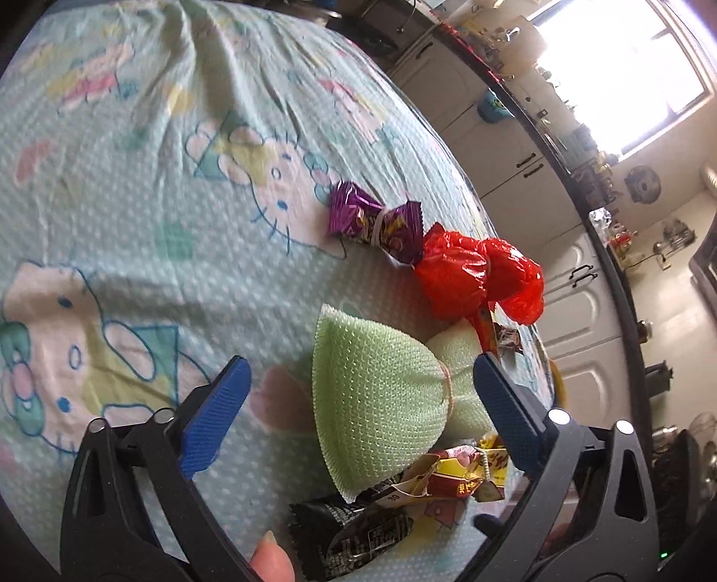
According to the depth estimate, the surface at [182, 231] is 11.7 centimetres from the camera.
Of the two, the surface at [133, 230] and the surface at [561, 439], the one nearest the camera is the surface at [561, 439].
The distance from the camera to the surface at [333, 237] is 17.7 centimetres.
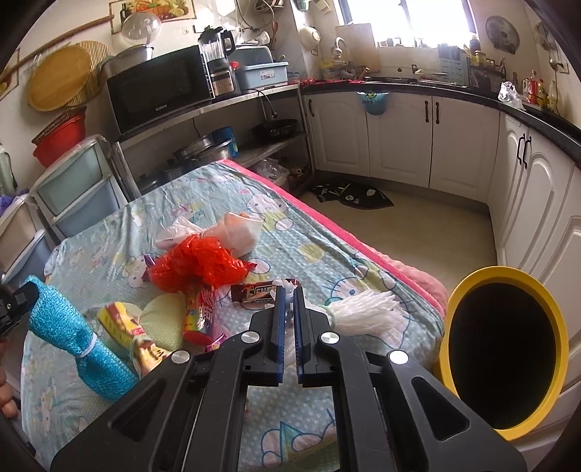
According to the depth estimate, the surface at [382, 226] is 116.9 centimetres from the camera.
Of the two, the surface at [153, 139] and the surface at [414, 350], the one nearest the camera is the surface at [414, 350].
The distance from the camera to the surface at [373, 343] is 18.0 centimetres.
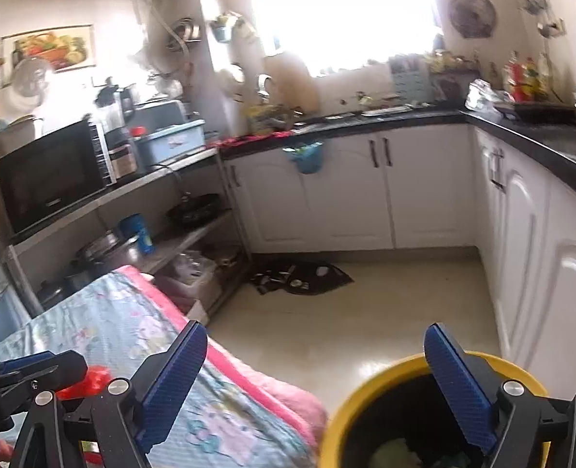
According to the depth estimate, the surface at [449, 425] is 32.8 centimetres from the camera.
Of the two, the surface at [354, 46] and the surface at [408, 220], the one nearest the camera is the surface at [408, 220].
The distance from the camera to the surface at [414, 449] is 35.7 centimetres.
